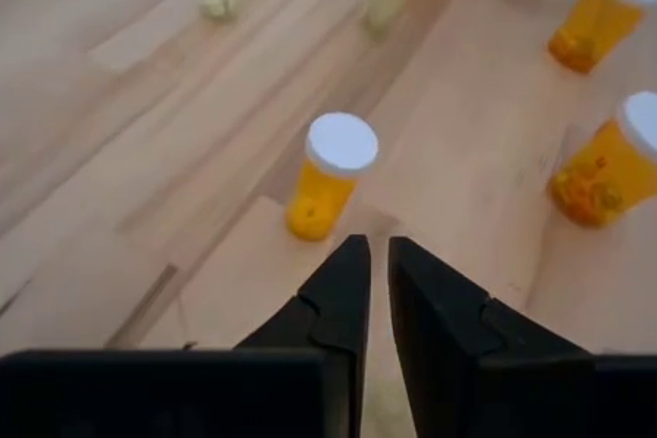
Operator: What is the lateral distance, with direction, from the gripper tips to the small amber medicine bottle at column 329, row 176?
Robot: Left: 1.4cm
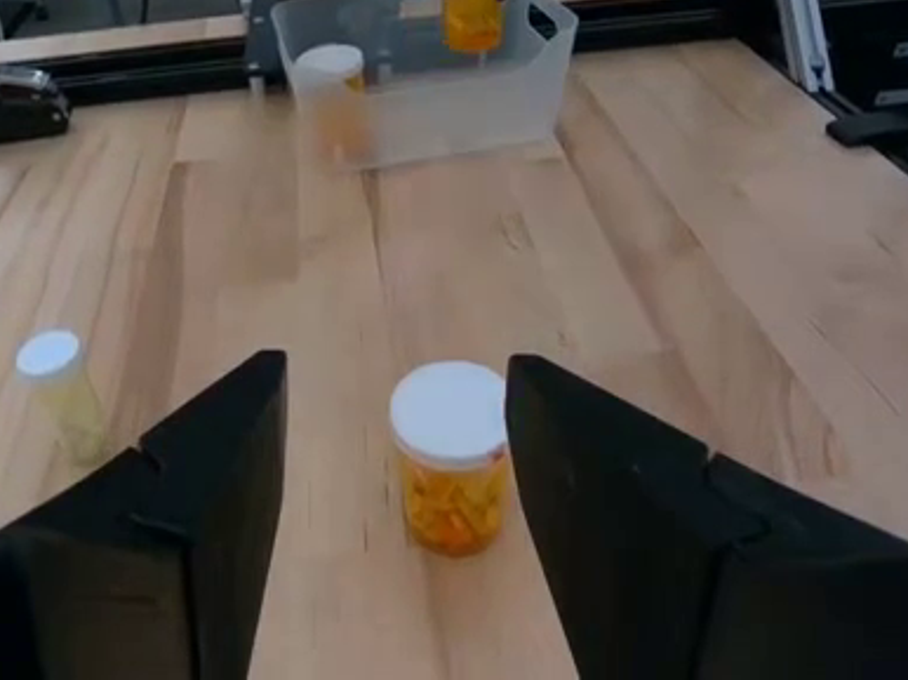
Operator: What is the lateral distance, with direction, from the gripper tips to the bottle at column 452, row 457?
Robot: Right: 2.7cm
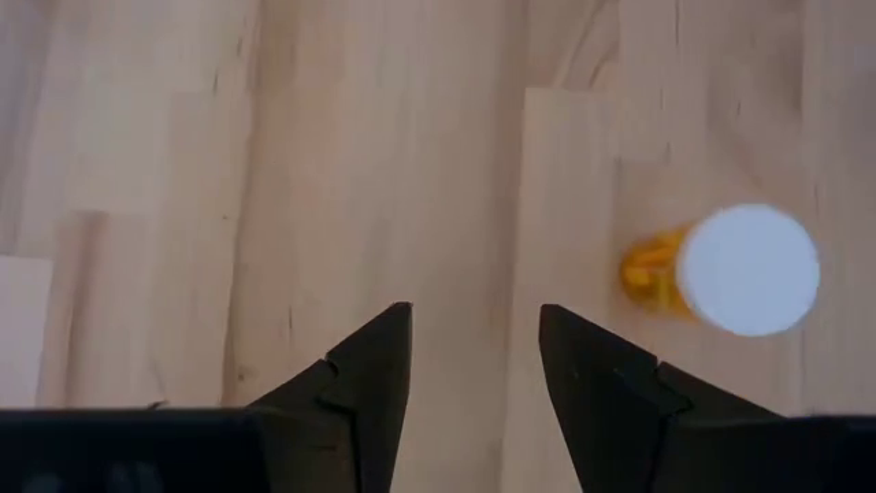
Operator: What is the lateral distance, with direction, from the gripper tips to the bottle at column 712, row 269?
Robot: Right: 8.4cm
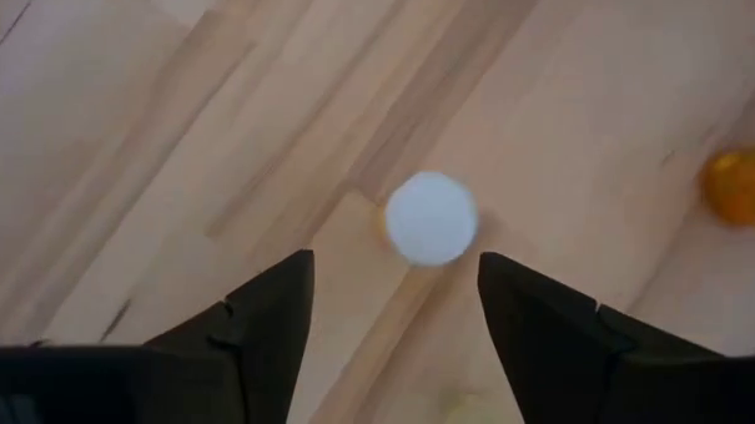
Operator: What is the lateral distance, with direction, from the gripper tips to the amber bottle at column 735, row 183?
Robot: Right: 14.9cm
